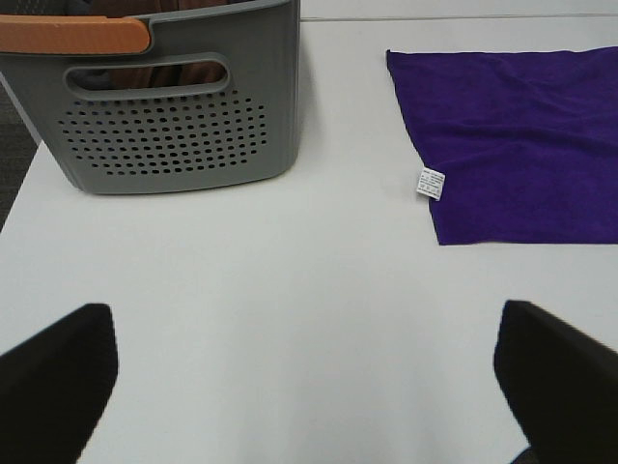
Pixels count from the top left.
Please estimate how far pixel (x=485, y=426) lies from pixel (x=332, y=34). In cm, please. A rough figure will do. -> 53 centimeters
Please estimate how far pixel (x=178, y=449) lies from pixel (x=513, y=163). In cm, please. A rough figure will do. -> 41 centimeters
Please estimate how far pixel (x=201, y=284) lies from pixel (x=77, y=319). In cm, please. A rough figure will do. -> 31 centimeters
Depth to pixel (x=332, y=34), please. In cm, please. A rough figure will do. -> 67 centimeters
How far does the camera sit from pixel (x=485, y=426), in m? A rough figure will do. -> 0.34 meters
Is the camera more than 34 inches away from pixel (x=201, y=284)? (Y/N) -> N
